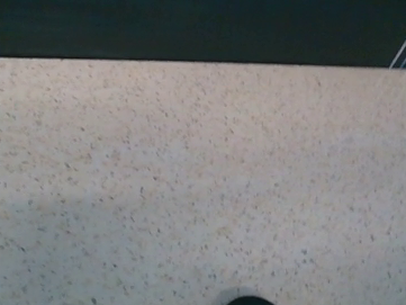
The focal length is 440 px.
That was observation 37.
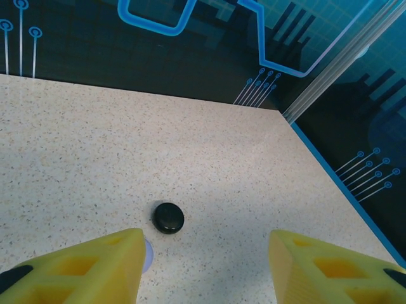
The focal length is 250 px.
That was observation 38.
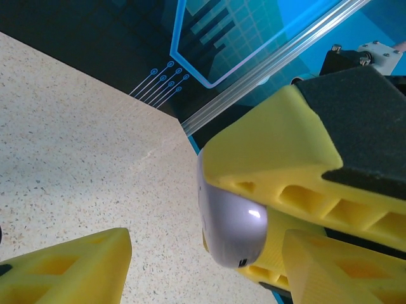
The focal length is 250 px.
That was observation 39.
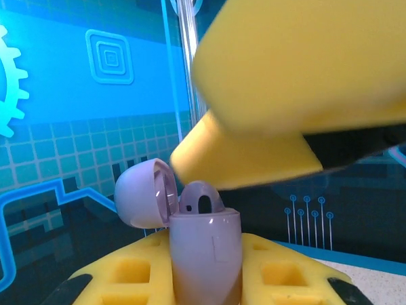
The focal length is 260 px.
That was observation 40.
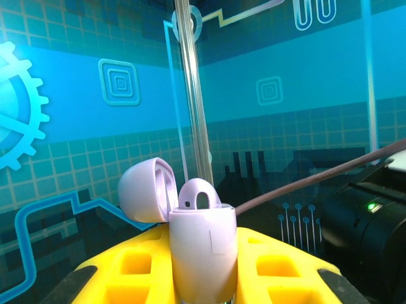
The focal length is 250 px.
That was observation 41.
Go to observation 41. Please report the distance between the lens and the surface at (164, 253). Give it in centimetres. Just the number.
6.9
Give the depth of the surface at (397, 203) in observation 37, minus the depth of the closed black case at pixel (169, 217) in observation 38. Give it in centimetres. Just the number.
5.8
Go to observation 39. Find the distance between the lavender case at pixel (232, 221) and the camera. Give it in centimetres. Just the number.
7.8
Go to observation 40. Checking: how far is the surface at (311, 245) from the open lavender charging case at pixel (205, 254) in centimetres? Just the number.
74.6
